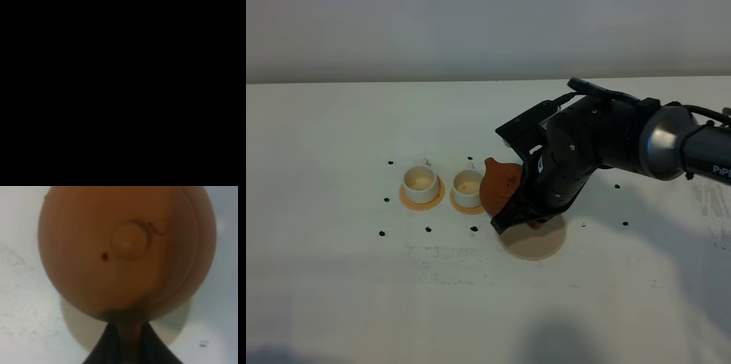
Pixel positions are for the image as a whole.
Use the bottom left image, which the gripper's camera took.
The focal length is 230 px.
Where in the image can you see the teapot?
(126,249)

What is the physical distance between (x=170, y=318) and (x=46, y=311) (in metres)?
0.107

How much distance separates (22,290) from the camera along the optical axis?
0.192m

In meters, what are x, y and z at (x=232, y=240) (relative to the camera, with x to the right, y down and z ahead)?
(0.095, -0.030, 0.193)

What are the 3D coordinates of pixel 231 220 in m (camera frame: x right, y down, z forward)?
(0.094, -0.046, 0.191)

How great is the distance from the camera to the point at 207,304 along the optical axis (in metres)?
0.198

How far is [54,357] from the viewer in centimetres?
19.9

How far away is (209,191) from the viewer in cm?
18.8

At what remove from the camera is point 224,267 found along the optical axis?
0.195 meters

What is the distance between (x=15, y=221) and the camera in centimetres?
18.6

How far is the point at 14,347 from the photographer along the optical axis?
19.7cm

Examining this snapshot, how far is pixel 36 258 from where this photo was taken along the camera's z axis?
0.621 ft

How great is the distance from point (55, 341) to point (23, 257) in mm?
76
